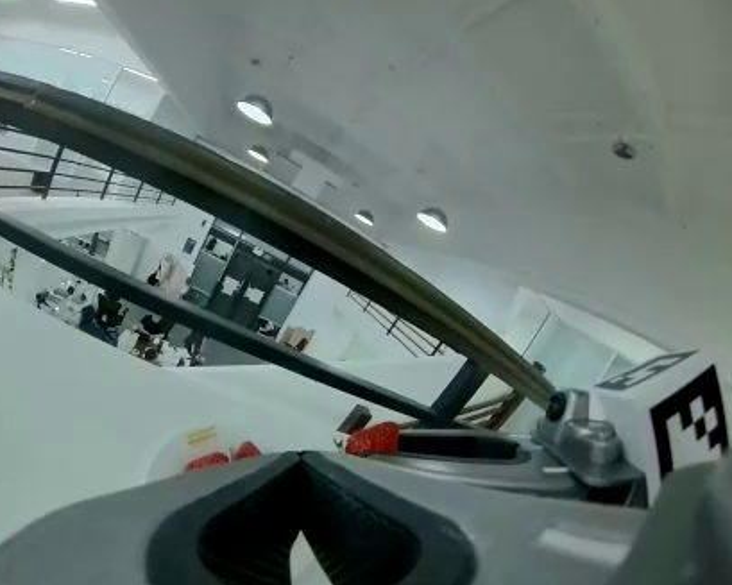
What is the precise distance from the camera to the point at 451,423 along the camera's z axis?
66.6cm

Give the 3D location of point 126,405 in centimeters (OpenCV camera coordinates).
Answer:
(-22.3, 10.5, 17.8)

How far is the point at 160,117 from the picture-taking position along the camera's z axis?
3.700 meters

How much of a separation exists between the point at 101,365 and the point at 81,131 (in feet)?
1.078

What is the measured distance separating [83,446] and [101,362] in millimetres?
112

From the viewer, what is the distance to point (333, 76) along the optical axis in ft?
12.086

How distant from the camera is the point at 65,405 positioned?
12.8 cm

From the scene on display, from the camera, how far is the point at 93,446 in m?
0.123

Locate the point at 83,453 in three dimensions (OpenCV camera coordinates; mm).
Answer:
(-209, 121, 112)

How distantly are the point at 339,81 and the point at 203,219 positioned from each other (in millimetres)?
5326

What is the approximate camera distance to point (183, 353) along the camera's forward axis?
4026 mm

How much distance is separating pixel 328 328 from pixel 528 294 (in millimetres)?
5946

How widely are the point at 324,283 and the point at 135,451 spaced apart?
27.924 ft

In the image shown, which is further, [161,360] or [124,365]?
[161,360]

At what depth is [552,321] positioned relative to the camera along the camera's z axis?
504.5cm

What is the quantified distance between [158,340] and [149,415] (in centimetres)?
511.2

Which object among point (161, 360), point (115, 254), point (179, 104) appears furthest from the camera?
point (115, 254)

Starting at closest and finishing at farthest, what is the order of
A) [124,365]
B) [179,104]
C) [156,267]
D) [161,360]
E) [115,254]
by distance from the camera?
[124,365] → [161,360] → [179,104] → [115,254] → [156,267]

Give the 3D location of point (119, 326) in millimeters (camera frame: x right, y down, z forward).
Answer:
(-4697, 553, 3819)

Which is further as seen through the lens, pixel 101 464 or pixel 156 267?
pixel 156 267

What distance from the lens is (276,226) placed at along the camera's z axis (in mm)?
364

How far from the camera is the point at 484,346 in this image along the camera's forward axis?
579 millimetres
